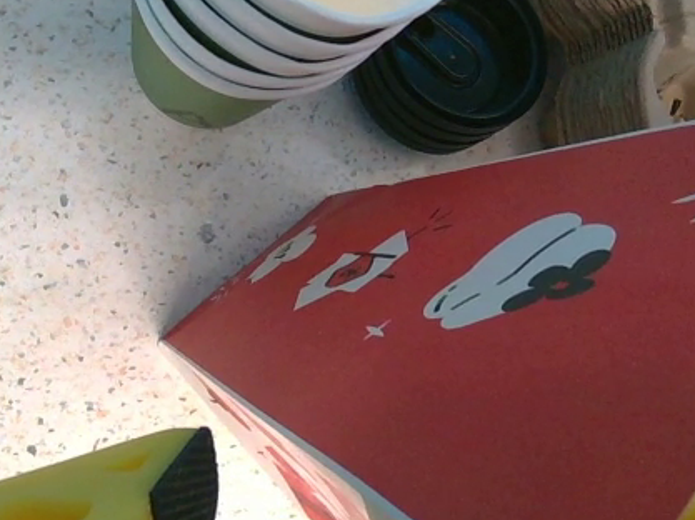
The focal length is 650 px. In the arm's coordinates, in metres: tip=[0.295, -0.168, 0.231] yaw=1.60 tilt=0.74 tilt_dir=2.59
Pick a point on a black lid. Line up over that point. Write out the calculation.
Black lid: at (462, 74)
Spot straight below the gripper: (365, 462)
Error right in the picture ~ 0.140 m
Error up in the picture ~ 0.139 m
Picture right, in the arm's axes = (cos(yaw), sin(yaw)) = (cos(1.60), sin(1.60)) = (-0.029, 1.000)
Picture up, in the arm's axes = (-sin(yaw), cos(yaw)) = (-1.000, -0.029)
Move = error right * picture right + error up * picture up = 0.140 * (-0.029, 1.000) + 0.139 * (-1.000, -0.029) = (-0.143, 0.136) m
Target = tip + move = (0.295, -0.168) + (-0.143, 0.136) = (0.152, -0.032) m
Distance to move = sqrt((-0.143)**2 + 0.136**2) = 0.197 m
Lined up before moving (within 0.02 m)? 0.197 >= 0.02, so no
